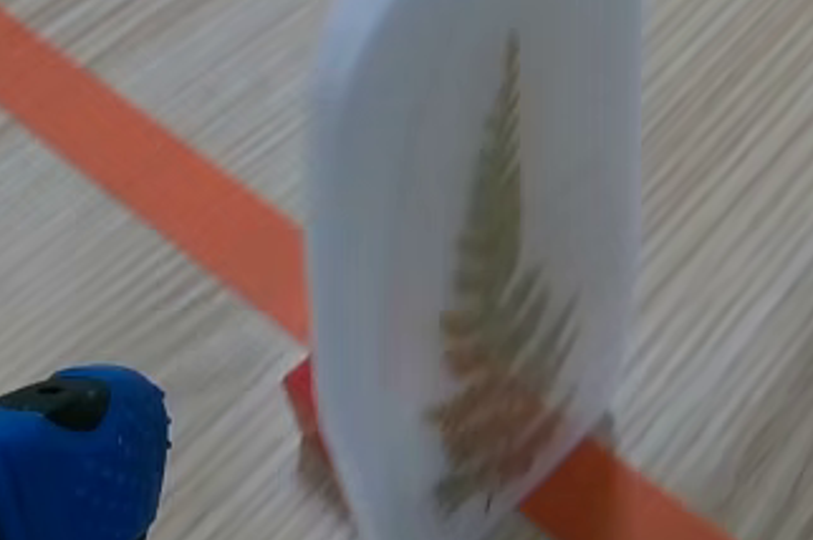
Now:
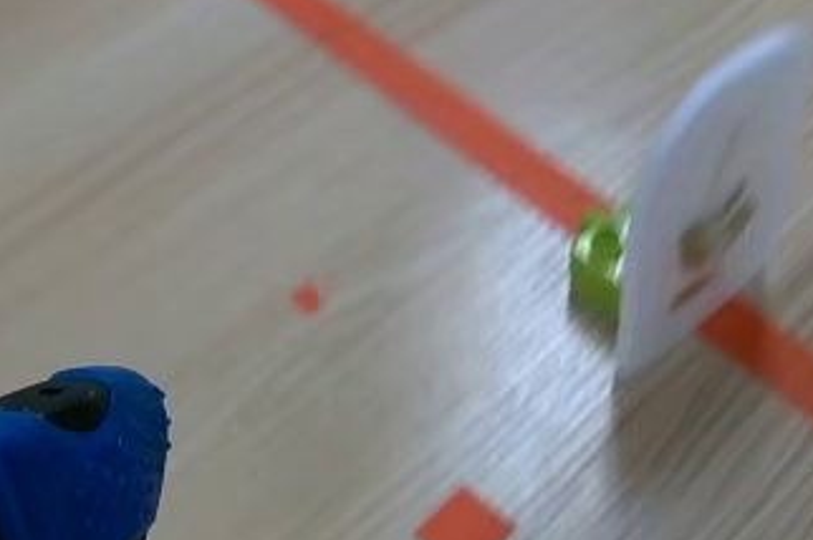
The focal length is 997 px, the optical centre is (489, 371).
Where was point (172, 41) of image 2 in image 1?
out of view
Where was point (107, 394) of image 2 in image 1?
on the gripper
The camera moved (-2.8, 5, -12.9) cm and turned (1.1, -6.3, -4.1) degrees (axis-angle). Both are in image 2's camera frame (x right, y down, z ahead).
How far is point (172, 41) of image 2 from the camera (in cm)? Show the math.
In image 1: out of view, so can't triangulate
Depth ≈ 36.9 cm
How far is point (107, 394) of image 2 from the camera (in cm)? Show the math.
In image 1: it moves with the camera, so can't triangulate
Depth ≈ 10.0 cm
